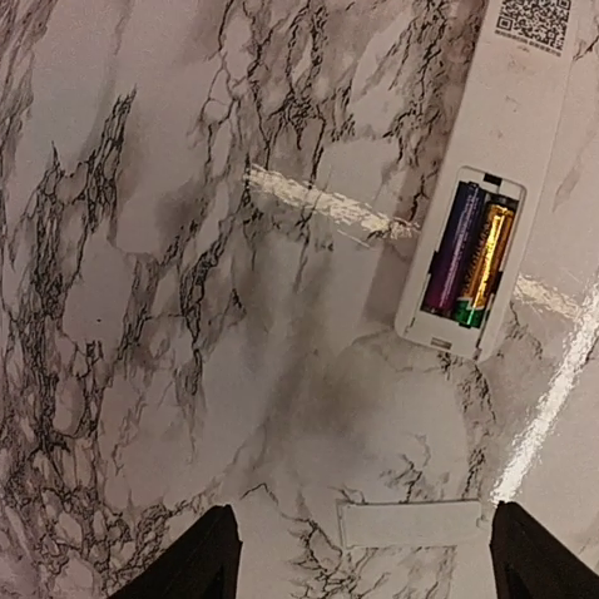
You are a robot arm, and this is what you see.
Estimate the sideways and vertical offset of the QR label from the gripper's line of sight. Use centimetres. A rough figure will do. right: 6 centimeters, up: 13 centimeters
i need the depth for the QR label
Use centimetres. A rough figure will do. about 12 centimeters
